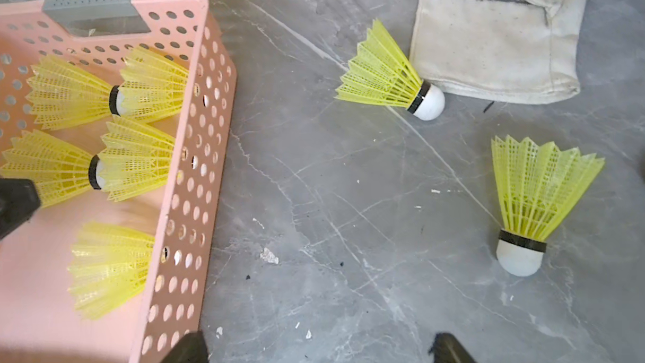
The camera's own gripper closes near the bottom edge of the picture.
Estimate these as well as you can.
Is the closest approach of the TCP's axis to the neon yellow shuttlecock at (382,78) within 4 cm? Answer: no
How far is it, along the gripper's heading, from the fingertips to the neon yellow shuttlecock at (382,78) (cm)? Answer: roughly 19.6 cm
